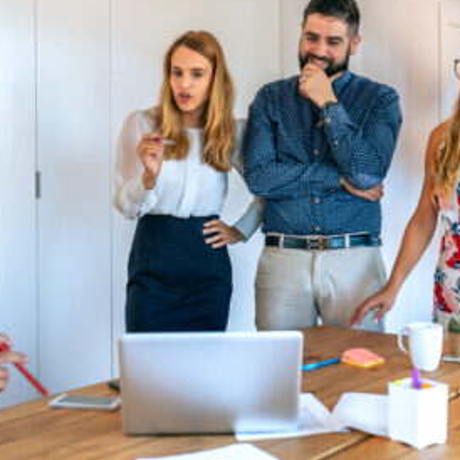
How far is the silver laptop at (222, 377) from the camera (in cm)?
143.4
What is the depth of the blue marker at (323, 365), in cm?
192.4
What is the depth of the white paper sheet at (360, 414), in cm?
153.2
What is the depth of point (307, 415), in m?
1.506
